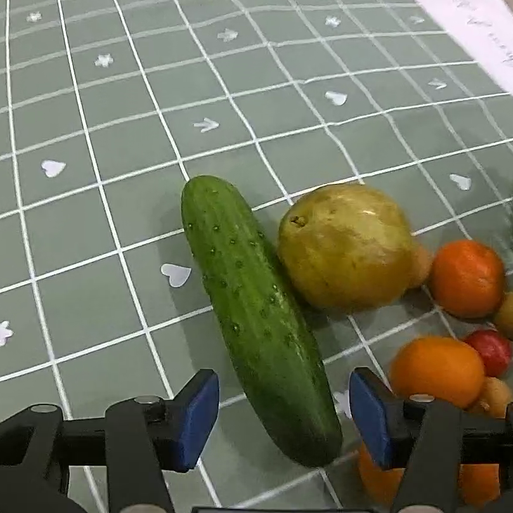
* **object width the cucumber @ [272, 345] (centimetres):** 3.5
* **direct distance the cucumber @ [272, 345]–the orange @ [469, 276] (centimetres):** 10.9
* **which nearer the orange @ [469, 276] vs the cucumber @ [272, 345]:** cucumber
